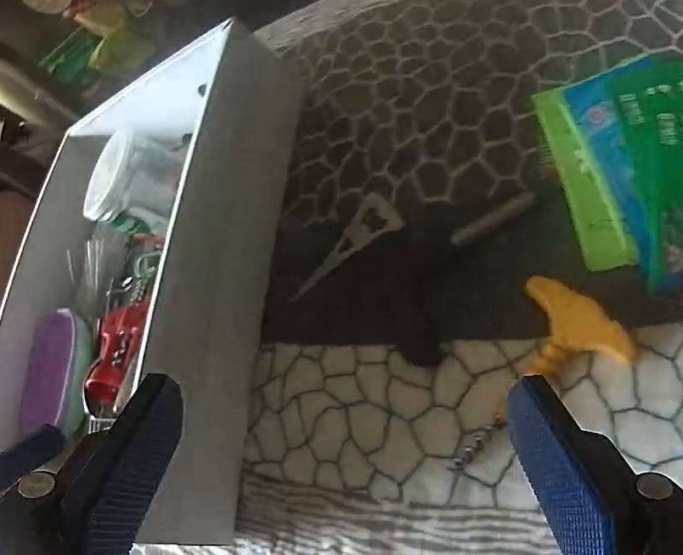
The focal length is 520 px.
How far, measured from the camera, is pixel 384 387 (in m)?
0.32

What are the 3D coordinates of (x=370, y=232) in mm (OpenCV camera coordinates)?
(21, -32, 368)

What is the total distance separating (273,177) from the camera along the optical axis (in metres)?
0.41

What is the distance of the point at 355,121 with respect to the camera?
1.387 ft

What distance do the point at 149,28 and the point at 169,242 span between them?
1.24 meters

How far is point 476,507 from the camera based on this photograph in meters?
0.26

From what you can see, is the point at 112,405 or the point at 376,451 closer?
the point at 376,451

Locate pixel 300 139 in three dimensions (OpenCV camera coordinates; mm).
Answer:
(-37, -122, 454)

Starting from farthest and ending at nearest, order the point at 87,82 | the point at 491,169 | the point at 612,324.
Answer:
the point at 87,82, the point at 491,169, the point at 612,324

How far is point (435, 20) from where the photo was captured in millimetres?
417

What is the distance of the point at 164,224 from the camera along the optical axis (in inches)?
16.96

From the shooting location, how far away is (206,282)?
33.8 centimetres

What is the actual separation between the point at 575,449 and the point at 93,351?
0.45 meters

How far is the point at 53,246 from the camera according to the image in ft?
1.77

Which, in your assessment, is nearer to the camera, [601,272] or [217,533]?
[601,272]

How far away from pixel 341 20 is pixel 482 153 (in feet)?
0.84

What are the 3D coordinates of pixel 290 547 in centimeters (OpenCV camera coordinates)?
(-3.3, 17.7, 30.8)

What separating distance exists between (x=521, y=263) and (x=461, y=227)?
0.164ft

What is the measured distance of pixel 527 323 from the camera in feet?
0.92

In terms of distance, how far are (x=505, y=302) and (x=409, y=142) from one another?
0.15m

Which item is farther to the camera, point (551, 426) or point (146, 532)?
point (146, 532)

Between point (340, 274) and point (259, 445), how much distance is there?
13.4cm

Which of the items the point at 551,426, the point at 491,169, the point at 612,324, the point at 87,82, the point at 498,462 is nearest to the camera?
the point at 551,426
